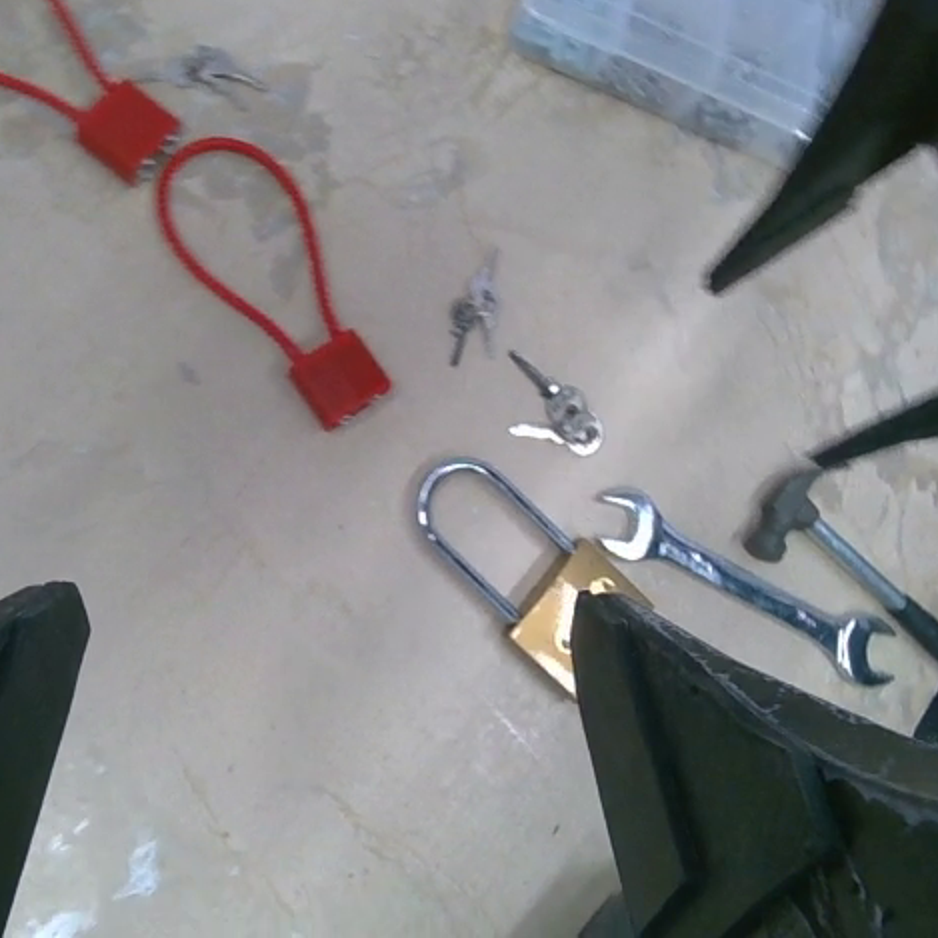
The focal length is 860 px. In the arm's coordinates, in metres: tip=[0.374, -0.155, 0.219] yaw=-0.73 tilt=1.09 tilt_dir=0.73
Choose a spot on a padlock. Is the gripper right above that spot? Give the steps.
Padlock: pixel (541, 647)
Going straight down, the gripper lands at: (235, 641)
Error right in the image ≈ 0.127 m
Error up in the image ≈ -0.001 m
Image right, in the arm's axes = (cos(yaw), sin(yaw)) = (cos(-0.73), sin(-0.73)) = (0.745, -0.667)
Image up, in the arm's axes = (-sin(yaw), cos(yaw)) = (0.667, 0.745)
Move = error right · image right + error up · image up = 0.127 · (0.745, -0.667) + (-0.001) · (0.667, 0.745) = (0.094, -0.085) m
New position = tip + move = (0.374, -0.155) + (0.094, -0.085) = (0.468, -0.240) m
Length of the move = √(0.094² + (-0.085)²) = 0.127 m
Lined up (within 0.02 m)? 0.127 ≥ 0.02, so no
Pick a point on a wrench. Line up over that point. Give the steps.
Wrench: pixel (841, 637)
Going straight down, the gripper lands at: (235, 641)
Error right in the image ≈ 0.289 m
Error up in the image ≈ 0.006 m
Image right, in the arm's axes = (cos(yaw), sin(yaw)) = (cos(-0.73), sin(-0.73)) = (0.745, -0.667)
Image up, in the arm's axes = (-sin(yaw), cos(yaw)) = (0.667, 0.745)
Move = error right · image right + error up · image up = 0.289 · (0.745, -0.667) + 0.006 · (0.667, 0.745) = (0.219, -0.188) m
New position = tip + move = (0.374, -0.155) + (0.219, -0.188) = (0.593, -0.343) m
Length of the move = √(0.219² + (-0.188)²) = 0.289 m
Lined up already (within 0.02 m)? 0.289 ≥ 0.02, so no
